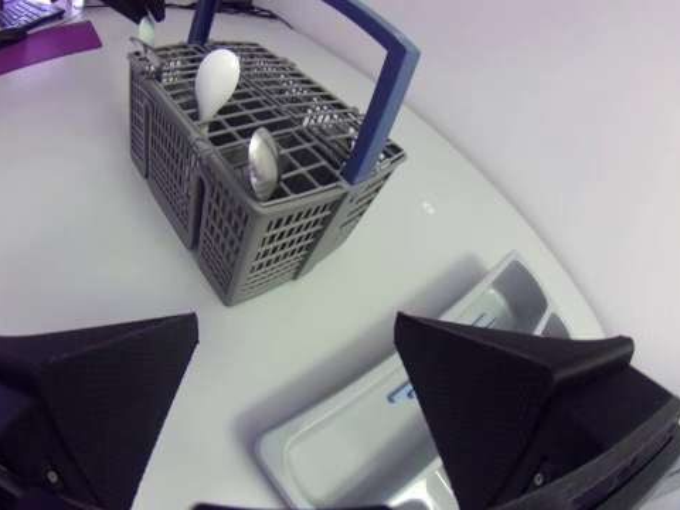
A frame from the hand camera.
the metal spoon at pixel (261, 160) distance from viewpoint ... 13.8 centimetres.
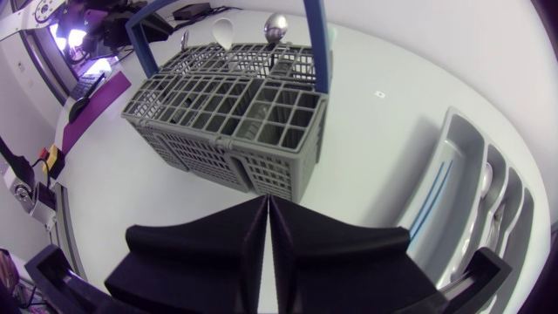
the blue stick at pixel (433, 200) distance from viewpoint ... 19.1 centimetres.
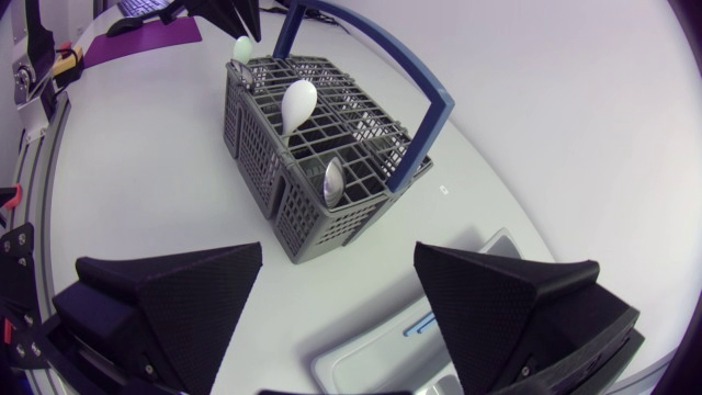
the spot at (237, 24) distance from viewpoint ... 21.1 centimetres.
